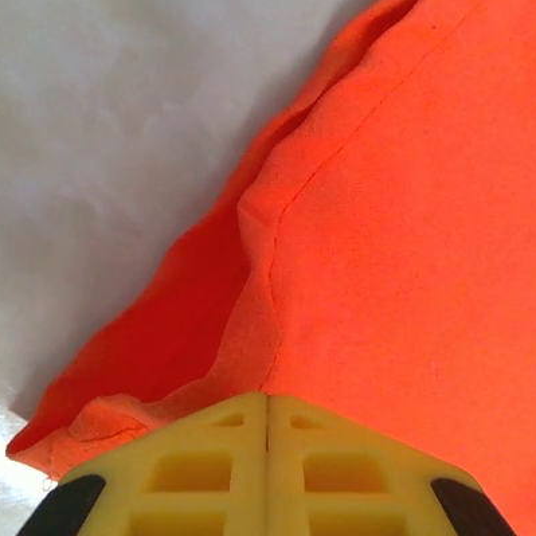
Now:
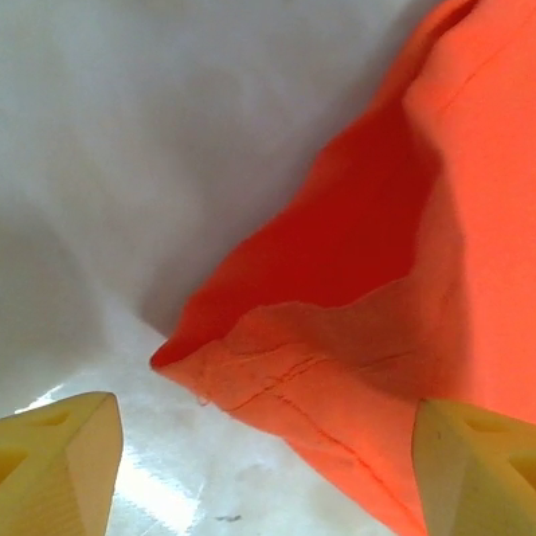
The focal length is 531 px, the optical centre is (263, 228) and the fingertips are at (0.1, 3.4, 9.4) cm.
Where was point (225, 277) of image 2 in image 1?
[76, 369]
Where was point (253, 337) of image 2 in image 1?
[92, 425]
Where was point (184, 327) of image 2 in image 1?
[39, 416]
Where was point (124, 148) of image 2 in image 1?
out of view
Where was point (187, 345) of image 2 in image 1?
[38, 434]
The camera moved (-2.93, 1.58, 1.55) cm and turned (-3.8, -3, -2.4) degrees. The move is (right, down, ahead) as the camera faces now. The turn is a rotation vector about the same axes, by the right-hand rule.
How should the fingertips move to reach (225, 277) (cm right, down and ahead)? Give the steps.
Match in image 1: (76, 369)
Lens distortion: small
With the camera's turn undone = (76, 369) rotated by (3.8, 3, 2.4) degrees = (104, 323)
Disparity in x = 104 - 225 = -121 px
Pixels from centre = 104 - 263 = -159 px
Depth = (focal length × move right - pixels from centre × move ahead) / disparity = (531 × (-2.93) - (-159) × 1.55) / (-121) = (-1555.83 - (-246.45)) / (-121) = -1309.38 / (-121) = 10.8 cm
Right of the camera = (x - centre x) × depth / focal length = (225 - 263) × 10.8 / 531 = -0.8 cm
Down from the camera = (y - centre y) × depth / focal length = (277 - 228) × 10.8 / 531 = 1.0 cm
From the fingertips = (right, down, depth) - fingertips = (-0.8, 1.0, 10.8) - (0.1, 3.4, 9.4) = (-0.9, -2.4, 1.4) cm
Between the fingers? no
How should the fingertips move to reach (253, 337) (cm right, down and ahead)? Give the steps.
Match in image 1: (92, 425)
Lens distortion: small
With the camera's turn undone = (92, 425) rotated by (3.8, 3, 2.4) degrees = (118, 377)
Disparity in x = 118 - 253 = -135 px
Pixels from centre = 118 - 263 = -145 px
Depth = (focal length × move right - pixels from centre × move ahead) / disparity = (531 × (-2.93) - (-145) × 1.55) / (-135) = (-1555.83 - (-224.75)) / (-135) = -1331.08 / (-135) = 9.9 cm
Right of the camera = (x - centre x) × depth / focal length = (253 - 263) × 9.9 / 531 = -0.2 cm
Down from the camera = (y - centre y) × depth / focal length = (337 - 228) × 9.9 / 531 = 2.0 cm
From the fingertips = (right, down, depth) - fingertips = (-0.2, 2.0, 9.9) - (0.1, 3.4, 9.4) = (-0.3, -1.4, 0.5) cm
Between the fingers? maybe
